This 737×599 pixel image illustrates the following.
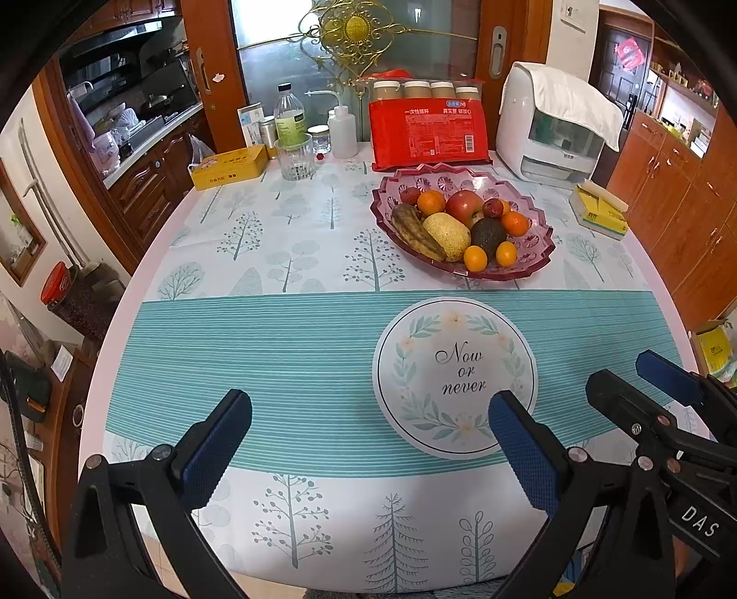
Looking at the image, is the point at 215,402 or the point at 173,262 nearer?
the point at 215,402

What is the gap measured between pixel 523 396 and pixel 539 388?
0.026 metres

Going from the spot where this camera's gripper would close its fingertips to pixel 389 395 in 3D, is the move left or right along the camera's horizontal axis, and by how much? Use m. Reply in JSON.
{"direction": "right", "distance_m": 0.025}

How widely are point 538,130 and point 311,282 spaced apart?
56.6 centimetres

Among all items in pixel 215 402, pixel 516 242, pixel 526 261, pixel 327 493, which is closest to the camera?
pixel 327 493

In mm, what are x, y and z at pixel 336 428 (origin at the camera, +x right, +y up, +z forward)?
(-31, -121, 277)

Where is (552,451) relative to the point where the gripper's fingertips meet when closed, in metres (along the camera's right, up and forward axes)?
(0.056, -0.007, -0.066)

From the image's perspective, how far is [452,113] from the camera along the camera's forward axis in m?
0.475

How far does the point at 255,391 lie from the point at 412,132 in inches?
21.19

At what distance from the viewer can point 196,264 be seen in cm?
41.8

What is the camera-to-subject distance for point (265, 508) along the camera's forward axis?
8.88 inches

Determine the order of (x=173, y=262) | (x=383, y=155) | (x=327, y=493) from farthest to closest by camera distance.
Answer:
1. (x=383, y=155)
2. (x=173, y=262)
3. (x=327, y=493)

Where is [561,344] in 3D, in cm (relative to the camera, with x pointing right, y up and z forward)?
(26.6, -4.4, 31.9)

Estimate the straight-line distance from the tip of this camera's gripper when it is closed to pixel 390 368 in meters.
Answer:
0.187

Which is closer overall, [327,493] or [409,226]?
[327,493]

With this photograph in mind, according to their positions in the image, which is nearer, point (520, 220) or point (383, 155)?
point (520, 220)

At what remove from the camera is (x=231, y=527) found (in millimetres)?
210

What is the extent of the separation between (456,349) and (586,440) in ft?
0.702

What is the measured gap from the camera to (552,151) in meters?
0.450

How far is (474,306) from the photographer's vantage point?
35.8cm

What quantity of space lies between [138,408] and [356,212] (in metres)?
0.465

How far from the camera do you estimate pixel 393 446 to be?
0.869ft

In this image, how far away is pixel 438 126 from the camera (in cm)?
48.8

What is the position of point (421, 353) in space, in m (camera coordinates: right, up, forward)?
(0.063, -0.047, 0.323)

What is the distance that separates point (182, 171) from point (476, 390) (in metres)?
1.921

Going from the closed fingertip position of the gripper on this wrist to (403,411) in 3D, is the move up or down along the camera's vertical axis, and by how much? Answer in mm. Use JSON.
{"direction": "down", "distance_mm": 70}

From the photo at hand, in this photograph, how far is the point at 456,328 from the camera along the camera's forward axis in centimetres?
34.0
